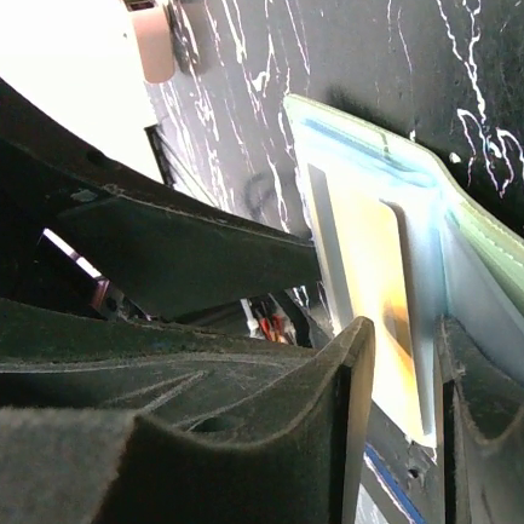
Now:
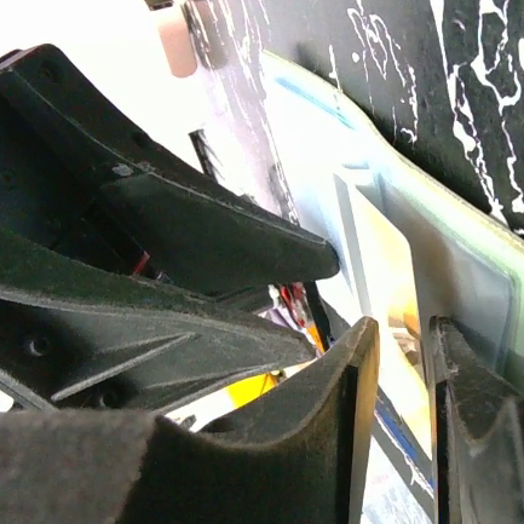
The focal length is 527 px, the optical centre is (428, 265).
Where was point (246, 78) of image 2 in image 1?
[252, 108]
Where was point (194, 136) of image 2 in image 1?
[150, 130]
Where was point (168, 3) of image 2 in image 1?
[148, 2]
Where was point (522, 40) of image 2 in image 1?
out of view
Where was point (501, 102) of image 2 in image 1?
out of view
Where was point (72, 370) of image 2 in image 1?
hidden
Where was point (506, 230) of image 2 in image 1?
out of view
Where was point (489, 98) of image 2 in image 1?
out of view
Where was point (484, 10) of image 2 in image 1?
out of view
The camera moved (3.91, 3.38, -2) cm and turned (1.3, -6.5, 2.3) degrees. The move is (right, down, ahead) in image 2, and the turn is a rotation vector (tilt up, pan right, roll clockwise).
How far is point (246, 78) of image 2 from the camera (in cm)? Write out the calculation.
Match in image 1: (252, 108)
Lens distortion: small
Corrected for the turn = (252, 108) rotated by (-1.3, 6.5, -2.3) degrees = (312, 131)
Shift in x = 312 - 246 = 66 px
Pixels from centre = 312 - 428 = -116 px
Depth = (focal length * move right - pixels from centre * move ahead) / shift = (527 * 3.91 - (-116) * (-2)) / 66 = (2060.57 - 232) / 66 = 1828.57 / 66 = 27.7 cm
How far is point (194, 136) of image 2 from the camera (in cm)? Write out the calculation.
Match in image 1: (150, 130)
Lens distortion: small
Corrected for the turn = (150, 130) rotated by (-1.3, 6.5, -2.3) degrees = (219, 159)
Shift in x = 219 - 194 = 25 px
Pixels from centre = 219 - 428 = -209 px
Depth = (focal length * move right - pixels from centre * move ahead) / shift = (527 * 3.91 - (-209) * (-2)) / 25 = (2060.57 - 418) / 25 = 1642.57 / 25 = 65.7 cm
